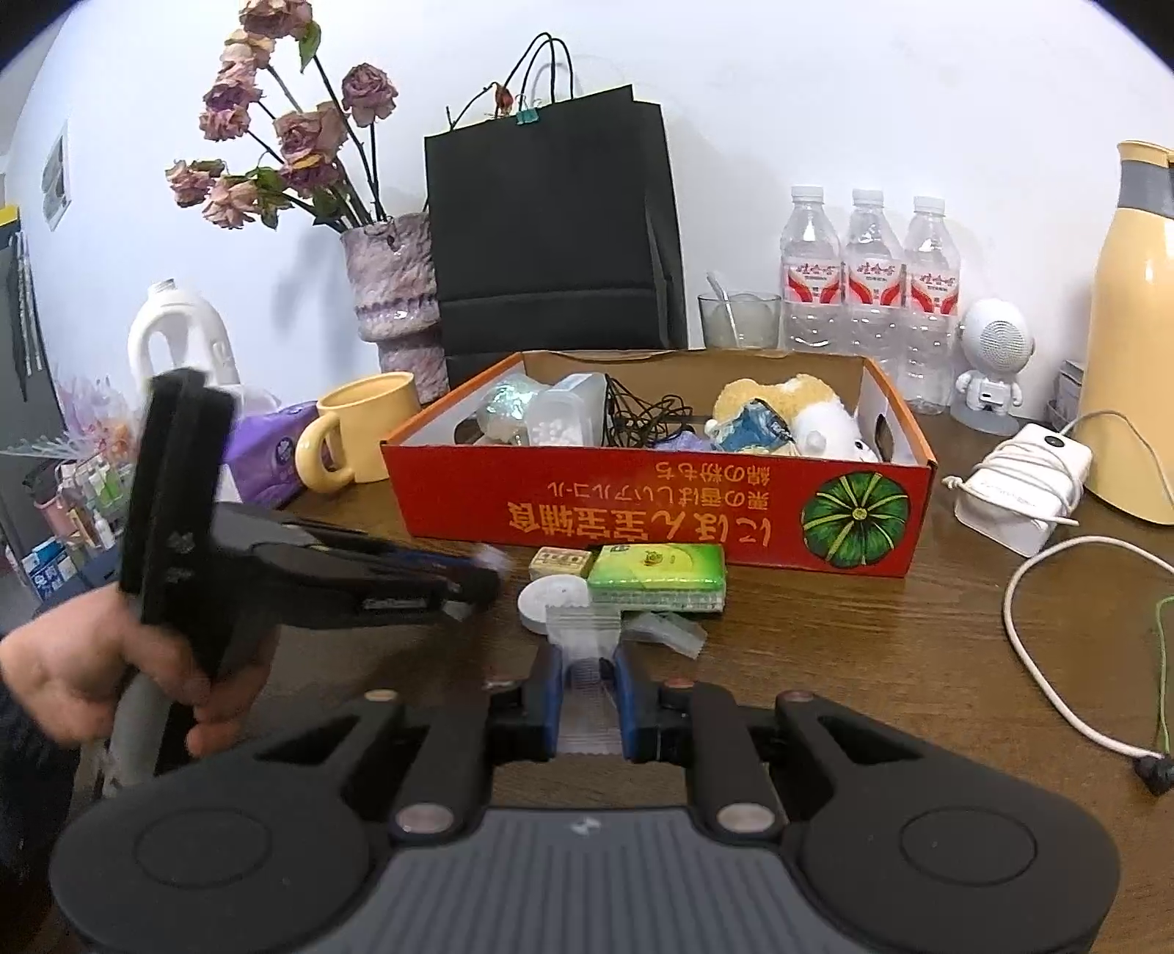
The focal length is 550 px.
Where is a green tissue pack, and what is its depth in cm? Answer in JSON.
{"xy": [657, 577], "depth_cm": 25.9}
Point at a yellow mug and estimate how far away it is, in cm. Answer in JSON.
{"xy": [360, 430], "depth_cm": 43.9}
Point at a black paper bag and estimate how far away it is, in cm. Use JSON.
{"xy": [551, 221], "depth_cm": 47.1}
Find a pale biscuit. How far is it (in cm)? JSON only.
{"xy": [562, 563], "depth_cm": 30.4}
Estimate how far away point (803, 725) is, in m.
0.078
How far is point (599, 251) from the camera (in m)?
0.468
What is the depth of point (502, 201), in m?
0.478
